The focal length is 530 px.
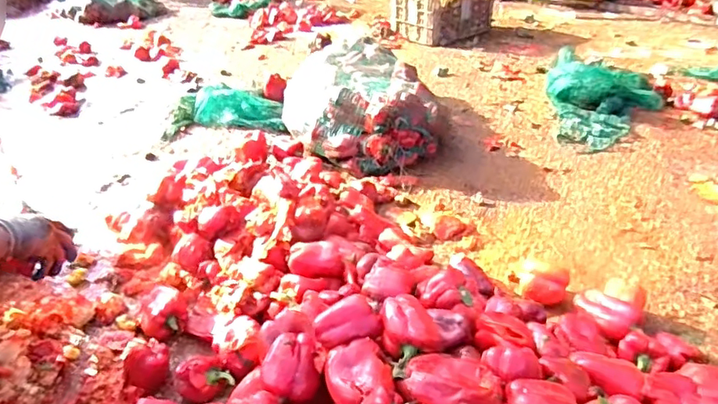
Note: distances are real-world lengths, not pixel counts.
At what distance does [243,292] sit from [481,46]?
118.6cm

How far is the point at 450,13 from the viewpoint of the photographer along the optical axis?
164.0cm

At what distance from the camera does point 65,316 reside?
0.905 m

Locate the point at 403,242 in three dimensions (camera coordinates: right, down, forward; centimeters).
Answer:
(8.3, 7.5, 98.9)

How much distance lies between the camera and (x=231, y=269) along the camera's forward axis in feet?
3.073

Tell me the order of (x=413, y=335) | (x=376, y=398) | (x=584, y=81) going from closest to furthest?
(x=376, y=398) → (x=413, y=335) → (x=584, y=81)

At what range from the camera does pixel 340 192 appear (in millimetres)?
1124

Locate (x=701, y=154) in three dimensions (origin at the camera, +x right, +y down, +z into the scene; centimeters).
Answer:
(74.7, -10.3, 115.6)

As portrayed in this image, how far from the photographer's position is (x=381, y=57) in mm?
1392

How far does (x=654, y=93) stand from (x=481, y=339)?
0.964m

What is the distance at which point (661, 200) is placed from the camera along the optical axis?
1092 millimetres

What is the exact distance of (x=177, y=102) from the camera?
1502 mm

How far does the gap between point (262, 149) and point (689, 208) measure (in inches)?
36.32

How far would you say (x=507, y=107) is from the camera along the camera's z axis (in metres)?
1.427

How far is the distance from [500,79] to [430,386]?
118.8 cm

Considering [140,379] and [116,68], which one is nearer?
[140,379]

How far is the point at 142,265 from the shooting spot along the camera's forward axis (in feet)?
3.431

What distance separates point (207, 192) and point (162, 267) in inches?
6.65

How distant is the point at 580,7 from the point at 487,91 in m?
0.541

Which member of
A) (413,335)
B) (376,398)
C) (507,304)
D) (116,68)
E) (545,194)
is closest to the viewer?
(376,398)

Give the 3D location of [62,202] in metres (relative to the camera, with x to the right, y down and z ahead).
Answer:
(-0.653, 0.001, 1.147)

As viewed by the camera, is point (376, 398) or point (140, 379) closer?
point (376, 398)

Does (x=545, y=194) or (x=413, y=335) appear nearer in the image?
(x=413, y=335)
